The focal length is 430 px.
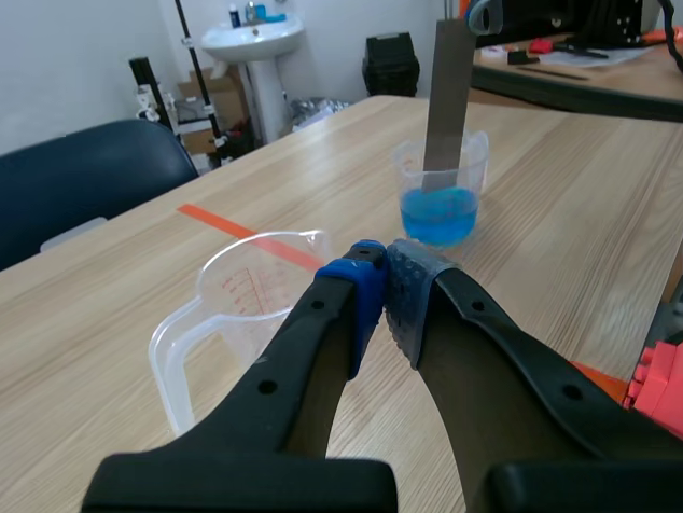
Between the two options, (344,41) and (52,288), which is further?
(344,41)

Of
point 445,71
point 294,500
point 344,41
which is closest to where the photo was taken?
point 294,500

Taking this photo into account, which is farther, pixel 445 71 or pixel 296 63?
pixel 296 63

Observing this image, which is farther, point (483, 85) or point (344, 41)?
point (344, 41)

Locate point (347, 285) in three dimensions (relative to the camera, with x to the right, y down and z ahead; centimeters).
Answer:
(0.1, 0.6, 8.7)

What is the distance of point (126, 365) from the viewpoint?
0.343m

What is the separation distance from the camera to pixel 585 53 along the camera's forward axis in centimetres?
97.4

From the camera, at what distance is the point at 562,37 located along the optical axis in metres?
1.122

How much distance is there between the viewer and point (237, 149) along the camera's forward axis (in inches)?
94.98

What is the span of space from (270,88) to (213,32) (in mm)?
413

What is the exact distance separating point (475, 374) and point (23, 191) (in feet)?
2.484

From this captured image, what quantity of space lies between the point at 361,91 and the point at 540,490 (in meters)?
2.841

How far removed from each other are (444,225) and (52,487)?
1.190ft

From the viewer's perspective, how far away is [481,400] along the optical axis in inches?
2.83

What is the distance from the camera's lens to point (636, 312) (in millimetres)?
326

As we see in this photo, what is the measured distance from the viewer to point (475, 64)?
101.5cm

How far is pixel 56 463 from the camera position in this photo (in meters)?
0.275

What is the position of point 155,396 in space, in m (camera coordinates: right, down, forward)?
(-0.139, 0.104, 0.314)

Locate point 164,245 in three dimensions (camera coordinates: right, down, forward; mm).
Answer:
(-208, -13, 498)

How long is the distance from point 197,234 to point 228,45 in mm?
2099

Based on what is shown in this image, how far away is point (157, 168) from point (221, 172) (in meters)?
0.147

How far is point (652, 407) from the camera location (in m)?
0.240

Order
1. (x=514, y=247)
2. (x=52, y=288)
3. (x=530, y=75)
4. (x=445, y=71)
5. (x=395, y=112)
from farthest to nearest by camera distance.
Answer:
(x=530, y=75)
(x=395, y=112)
(x=52, y=288)
(x=514, y=247)
(x=445, y=71)
